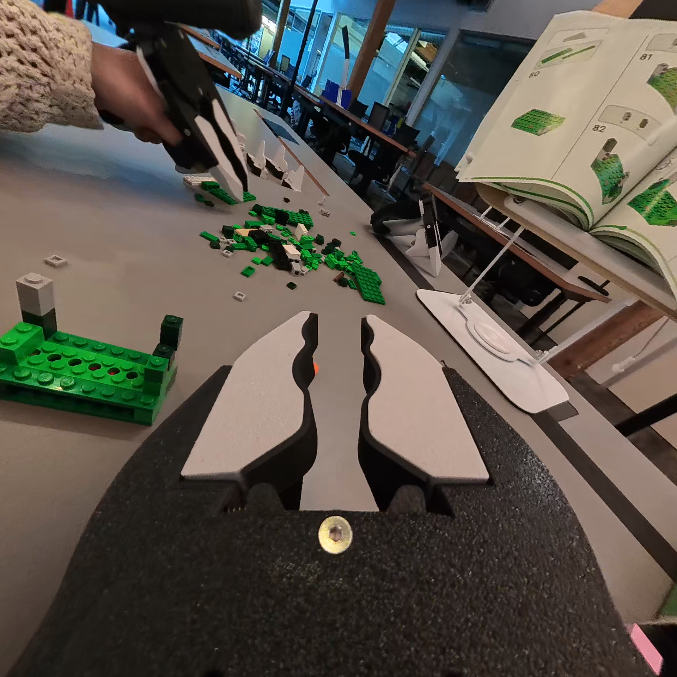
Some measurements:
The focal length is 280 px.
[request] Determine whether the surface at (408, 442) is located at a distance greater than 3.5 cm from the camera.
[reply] yes
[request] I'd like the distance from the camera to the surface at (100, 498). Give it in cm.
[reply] 11.7 cm
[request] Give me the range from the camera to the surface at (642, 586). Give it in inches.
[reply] 8.4 in
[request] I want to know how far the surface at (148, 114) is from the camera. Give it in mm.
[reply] 266 mm
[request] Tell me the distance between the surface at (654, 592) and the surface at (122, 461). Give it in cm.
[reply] 37.2 cm
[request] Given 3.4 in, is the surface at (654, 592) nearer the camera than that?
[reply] no
